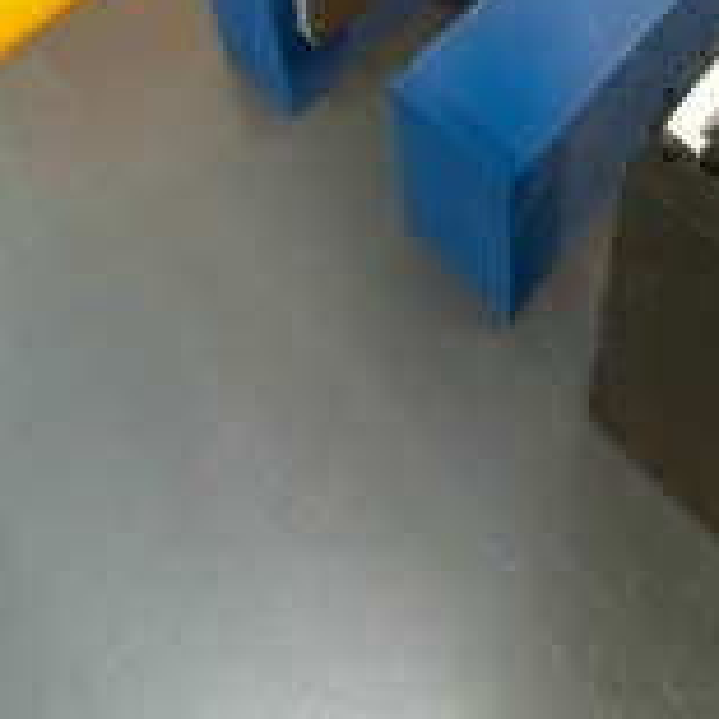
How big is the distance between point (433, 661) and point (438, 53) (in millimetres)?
82

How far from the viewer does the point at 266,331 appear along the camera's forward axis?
0.496 ft

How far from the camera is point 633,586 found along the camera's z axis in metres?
0.118

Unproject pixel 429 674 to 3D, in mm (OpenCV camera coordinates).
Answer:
(11, 37, 118)

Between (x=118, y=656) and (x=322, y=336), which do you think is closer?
(x=118, y=656)

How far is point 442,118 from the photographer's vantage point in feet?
0.420

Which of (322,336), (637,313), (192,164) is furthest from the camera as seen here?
(192,164)

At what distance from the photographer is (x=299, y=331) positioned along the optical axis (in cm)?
15.0

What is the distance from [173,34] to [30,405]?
3.47 inches

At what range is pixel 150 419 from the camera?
0.146 meters

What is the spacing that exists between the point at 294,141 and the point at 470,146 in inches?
2.44

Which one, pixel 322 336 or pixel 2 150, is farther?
pixel 2 150

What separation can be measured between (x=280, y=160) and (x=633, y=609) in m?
0.106

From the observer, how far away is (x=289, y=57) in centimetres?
16.8

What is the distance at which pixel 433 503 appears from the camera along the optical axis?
0.130m

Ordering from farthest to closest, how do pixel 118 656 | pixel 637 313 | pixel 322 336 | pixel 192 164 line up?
pixel 192 164 → pixel 322 336 → pixel 118 656 → pixel 637 313

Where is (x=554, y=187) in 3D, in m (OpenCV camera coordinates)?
(0.036, -0.024, 0.131)

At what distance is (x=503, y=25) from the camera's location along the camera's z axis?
13.6 cm

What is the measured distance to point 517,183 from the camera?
12.1 centimetres

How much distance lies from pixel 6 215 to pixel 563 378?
0.132m

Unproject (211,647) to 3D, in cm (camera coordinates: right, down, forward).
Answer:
(-2.4, 3.5, 12.5)

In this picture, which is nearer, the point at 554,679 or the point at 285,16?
the point at 554,679
